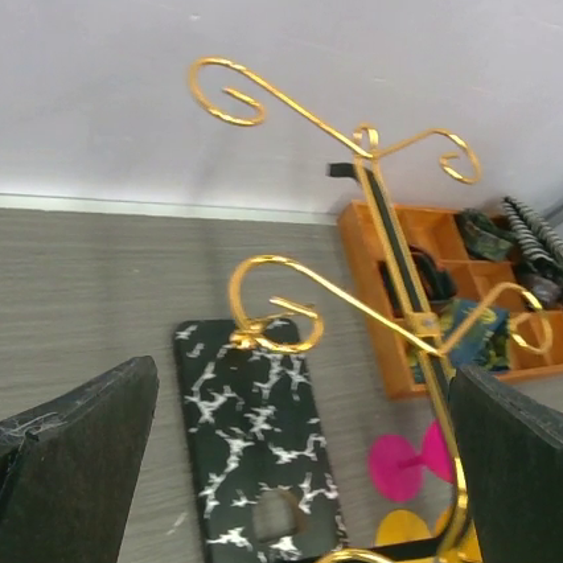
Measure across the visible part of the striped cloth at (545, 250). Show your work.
True size ≈ 5.8 cm
Endpoints: (528, 264), (560, 239)
Size in pixels = sqrt((560 - 528)^2 + (264 - 239)^2) = 41 px
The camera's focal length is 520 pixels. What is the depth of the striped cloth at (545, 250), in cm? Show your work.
Distance from the camera = focal length * true size / size in pixels = 520 * 5.8 / 41 = 73.6 cm
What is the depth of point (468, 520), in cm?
27.8
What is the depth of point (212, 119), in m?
0.517
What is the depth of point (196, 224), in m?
0.611
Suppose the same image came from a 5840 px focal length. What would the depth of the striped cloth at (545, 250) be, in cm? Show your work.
Distance from the camera = focal length * true size / size in pixels = 5840 * 5.8 / 41 = 826.1 cm
